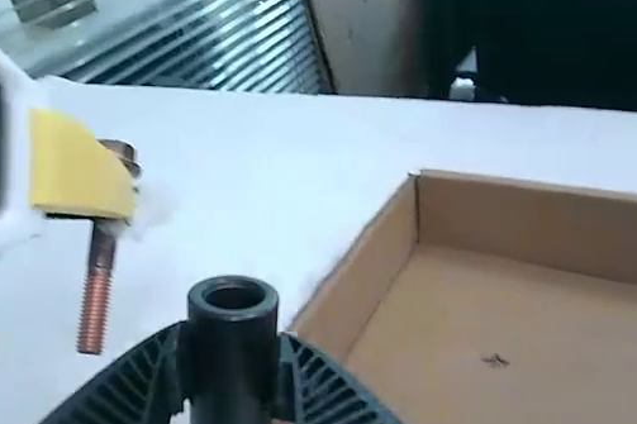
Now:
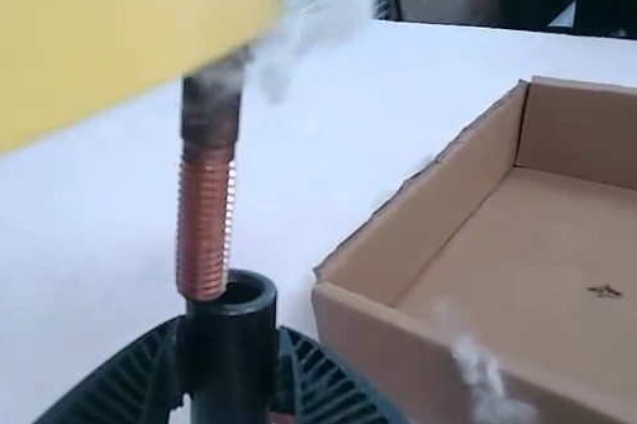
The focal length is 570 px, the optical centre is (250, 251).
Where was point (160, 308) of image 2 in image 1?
hidden
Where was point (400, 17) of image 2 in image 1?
[328, 62]
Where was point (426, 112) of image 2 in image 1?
[344, 188]
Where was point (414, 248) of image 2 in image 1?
[334, 338]
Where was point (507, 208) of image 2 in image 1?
[414, 285]
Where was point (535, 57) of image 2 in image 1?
[436, 126]
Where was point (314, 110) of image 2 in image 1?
[245, 192]
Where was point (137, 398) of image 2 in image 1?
on the gripper
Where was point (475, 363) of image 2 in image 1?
out of view
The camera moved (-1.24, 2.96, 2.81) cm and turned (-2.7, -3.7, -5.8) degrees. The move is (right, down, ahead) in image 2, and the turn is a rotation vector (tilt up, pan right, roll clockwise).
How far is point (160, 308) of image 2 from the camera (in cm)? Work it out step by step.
In image 1: hidden, so can't triangulate
Depth by eye ≈ 23.1 cm
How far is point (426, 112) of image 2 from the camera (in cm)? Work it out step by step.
In image 1: (344, 188)
Lens distortion: small
Corrected for the turn = (344, 188) rotated by (2.7, 3.7, 5.8) degrees = (390, 172)
Shift in y = 172 − 112 = 60 px
Pixels from centre = 172 − 251 = -79 px
Depth = (focal length × move down − pixels from centre × move ahead) / shift = (570 × 2.96 − (-79) × 2.81) / 60 = (1687.2 − (-221.99)) / 60 = 1909.19 / 60 = 31.8 cm
